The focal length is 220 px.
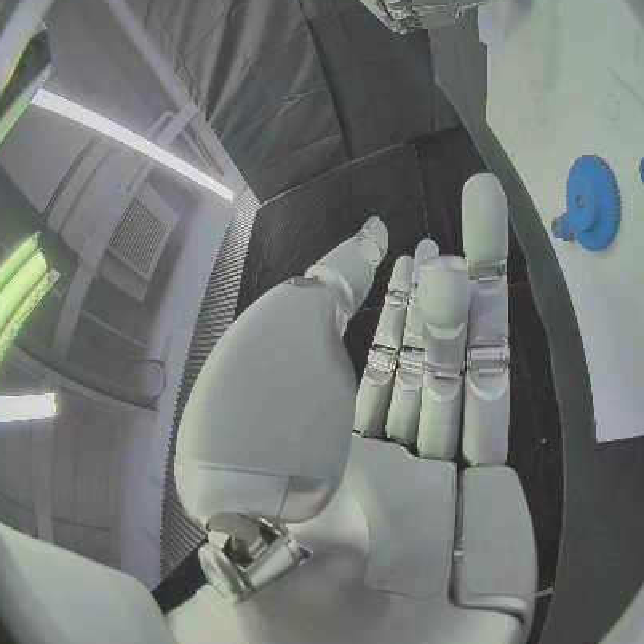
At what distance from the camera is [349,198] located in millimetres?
1054

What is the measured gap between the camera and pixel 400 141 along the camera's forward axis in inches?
39.44

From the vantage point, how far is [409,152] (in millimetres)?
947

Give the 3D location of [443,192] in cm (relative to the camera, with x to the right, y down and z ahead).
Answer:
(50.9, -44.1, 76.7)

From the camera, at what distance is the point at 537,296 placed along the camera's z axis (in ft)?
0.641

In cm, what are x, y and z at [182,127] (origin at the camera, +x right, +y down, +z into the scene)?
(-148.9, -158.5, 166.9)

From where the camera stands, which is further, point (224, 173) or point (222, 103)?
point (224, 173)

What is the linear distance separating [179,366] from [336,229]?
4.248ft

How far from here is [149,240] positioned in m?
1.611

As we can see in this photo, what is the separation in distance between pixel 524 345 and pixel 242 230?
174.4cm

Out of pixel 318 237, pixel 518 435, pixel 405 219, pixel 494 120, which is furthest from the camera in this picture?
pixel 318 237

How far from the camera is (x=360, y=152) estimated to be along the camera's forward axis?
1.117 meters

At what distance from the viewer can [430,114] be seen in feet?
2.729

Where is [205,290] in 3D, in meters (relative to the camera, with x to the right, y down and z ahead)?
(-0.874, -0.184, 1.504)

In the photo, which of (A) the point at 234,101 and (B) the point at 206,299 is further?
(B) the point at 206,299

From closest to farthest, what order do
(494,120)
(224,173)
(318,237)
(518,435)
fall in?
1. (494,120)
2. (518,435)
3. (318,237)
4. (224,173)

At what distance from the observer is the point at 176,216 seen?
1.930 meters

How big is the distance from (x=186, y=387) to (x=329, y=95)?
5.144ft

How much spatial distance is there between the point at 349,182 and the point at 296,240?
39.0 centimetres

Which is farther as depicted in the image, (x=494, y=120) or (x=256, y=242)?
(x=256, y=242)

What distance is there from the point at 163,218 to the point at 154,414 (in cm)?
146.1

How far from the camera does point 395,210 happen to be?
0.869 m

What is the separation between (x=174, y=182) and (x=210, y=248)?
993 millimetres
